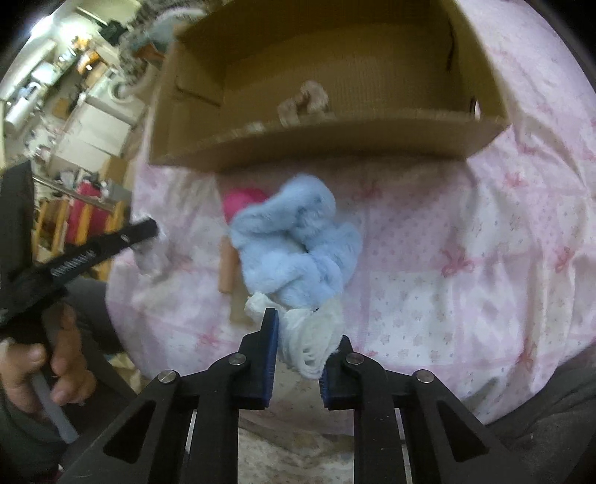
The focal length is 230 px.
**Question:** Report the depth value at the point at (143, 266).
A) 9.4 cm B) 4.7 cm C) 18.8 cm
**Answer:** C

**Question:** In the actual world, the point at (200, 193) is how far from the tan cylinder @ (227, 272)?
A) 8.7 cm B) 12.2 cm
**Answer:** B

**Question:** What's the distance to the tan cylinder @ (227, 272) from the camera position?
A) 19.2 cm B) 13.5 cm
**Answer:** A

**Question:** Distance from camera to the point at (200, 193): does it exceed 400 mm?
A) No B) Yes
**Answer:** A

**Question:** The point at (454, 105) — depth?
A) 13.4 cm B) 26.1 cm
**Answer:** A

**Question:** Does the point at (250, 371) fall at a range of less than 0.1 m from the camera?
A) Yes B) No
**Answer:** A

